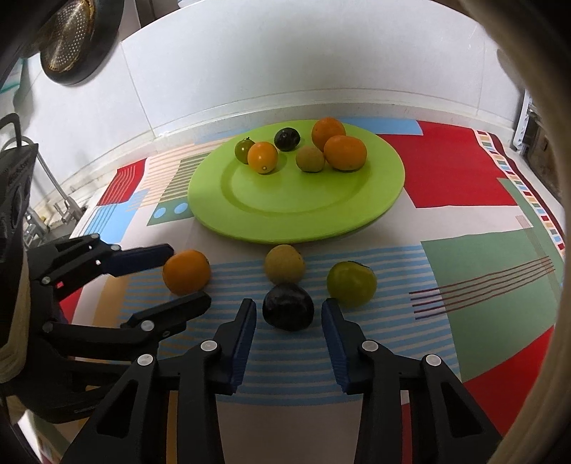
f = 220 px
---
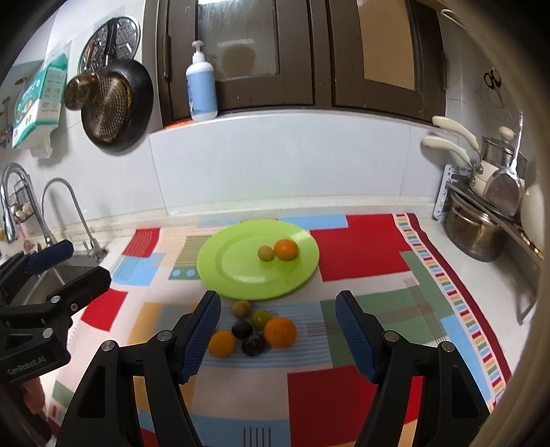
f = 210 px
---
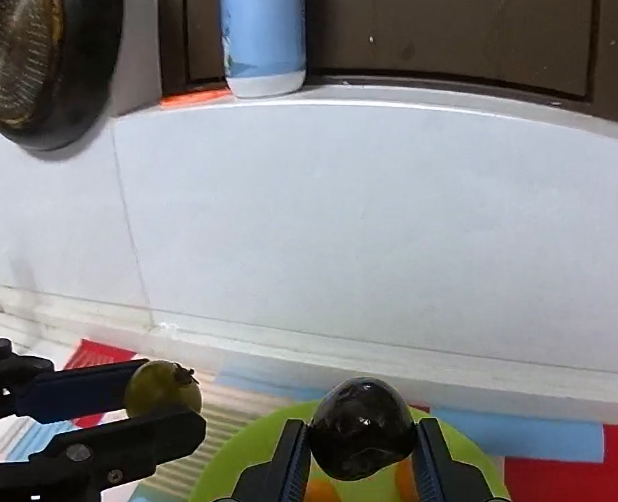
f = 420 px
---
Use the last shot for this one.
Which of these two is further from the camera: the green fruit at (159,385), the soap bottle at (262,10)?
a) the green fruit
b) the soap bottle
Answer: b
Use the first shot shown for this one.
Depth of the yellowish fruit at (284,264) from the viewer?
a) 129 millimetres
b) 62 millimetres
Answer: a
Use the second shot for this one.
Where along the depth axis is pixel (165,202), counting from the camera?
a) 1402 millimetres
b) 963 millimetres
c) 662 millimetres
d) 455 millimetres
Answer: d
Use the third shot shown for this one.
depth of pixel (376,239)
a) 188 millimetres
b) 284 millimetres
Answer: b
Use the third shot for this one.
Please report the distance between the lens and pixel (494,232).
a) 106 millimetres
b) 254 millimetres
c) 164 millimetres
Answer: b
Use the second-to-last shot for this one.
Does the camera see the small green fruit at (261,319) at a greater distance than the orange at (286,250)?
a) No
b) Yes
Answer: a
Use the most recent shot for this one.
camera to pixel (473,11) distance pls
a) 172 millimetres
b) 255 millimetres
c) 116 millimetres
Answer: b
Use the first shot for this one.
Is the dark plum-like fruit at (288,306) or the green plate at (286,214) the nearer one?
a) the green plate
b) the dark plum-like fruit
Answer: b
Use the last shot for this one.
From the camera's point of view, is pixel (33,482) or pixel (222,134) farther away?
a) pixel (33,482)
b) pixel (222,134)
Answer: b
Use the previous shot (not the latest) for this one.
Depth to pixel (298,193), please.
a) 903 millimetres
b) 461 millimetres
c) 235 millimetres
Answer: b
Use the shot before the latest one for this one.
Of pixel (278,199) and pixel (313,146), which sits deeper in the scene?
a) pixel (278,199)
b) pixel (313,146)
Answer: a
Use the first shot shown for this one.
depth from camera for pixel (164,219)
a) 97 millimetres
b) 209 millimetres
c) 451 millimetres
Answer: b
